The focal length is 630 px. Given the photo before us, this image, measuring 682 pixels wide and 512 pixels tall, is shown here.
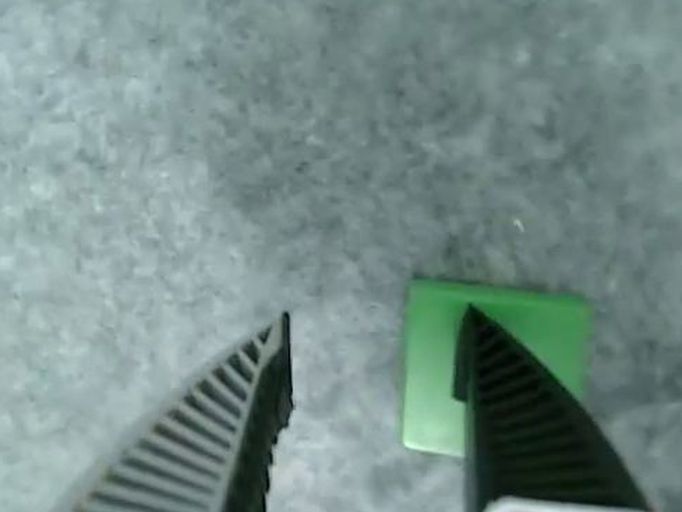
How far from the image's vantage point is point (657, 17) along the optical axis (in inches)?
4.06

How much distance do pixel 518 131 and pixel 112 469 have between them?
8.6 centimetres

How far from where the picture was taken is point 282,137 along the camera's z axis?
122 mm

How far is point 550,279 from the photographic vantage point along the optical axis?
117 millimetres

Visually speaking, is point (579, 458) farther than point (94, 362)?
No

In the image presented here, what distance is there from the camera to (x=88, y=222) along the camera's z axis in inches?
5.09

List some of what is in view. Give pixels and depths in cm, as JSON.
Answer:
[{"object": "green square", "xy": [529, 325], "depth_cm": 11.9}]

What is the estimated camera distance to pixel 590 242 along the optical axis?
11.4cm

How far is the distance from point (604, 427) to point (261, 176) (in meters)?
0.084

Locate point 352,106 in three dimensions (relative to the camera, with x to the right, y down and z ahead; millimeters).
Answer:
(2, -28, 119)

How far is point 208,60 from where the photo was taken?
0.391 feet

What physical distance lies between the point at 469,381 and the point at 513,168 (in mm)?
40

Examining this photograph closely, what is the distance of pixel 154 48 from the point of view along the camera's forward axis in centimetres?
11.9

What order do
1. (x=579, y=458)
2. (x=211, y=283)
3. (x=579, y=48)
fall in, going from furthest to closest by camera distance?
(x=211, y=283) > (x=579, y=48) > (x=579, y=458)

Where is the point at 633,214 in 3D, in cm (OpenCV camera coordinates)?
(5.2, -0.7, 11.2)

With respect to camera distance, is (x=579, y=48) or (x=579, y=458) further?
(x=579, y=48)

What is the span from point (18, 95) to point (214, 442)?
8.0cm

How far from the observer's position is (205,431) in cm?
9.3
